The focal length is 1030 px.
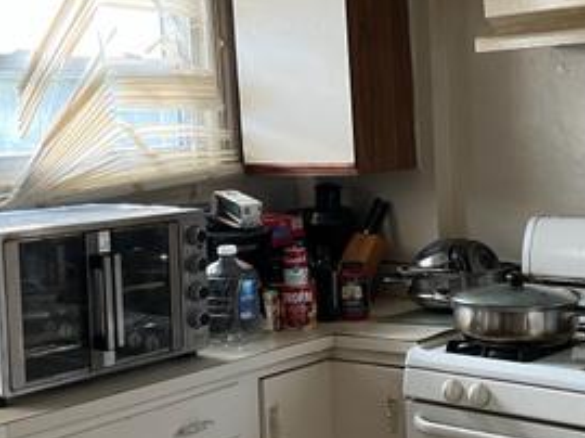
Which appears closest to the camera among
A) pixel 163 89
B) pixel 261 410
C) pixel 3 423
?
pixel 3 423

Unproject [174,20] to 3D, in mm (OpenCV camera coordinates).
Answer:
(-350, -596, 3146)

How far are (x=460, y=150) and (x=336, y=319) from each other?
697 millimetres

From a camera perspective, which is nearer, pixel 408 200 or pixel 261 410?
pixel 261 410

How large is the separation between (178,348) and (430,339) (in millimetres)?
619

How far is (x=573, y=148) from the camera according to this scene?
293cm

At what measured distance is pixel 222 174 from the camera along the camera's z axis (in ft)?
10.6

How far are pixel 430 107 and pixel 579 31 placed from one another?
634 mm

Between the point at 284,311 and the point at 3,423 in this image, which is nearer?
the point at 3,423

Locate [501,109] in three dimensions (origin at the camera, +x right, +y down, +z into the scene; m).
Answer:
(0.64, -0.33, 3.11)

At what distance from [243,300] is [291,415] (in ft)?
1.12

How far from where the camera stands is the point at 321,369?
2.76m

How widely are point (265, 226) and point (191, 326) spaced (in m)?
0.52

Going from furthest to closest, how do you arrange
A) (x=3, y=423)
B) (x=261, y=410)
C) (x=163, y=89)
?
(x=163, y=89) → (x=261, y=410) → (x=3, y=423)

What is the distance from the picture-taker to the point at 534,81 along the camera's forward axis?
3.02 m

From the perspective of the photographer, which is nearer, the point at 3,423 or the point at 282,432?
the point at 3,423

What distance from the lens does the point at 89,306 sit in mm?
2324

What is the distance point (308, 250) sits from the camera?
320 cm

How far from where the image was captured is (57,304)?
228cm

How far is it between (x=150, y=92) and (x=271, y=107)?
0.36 metres

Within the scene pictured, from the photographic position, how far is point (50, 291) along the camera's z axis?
227 centimetres

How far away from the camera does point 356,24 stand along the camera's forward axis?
296 centimetres

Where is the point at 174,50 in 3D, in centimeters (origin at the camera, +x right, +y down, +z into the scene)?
(-35, -50, 315)
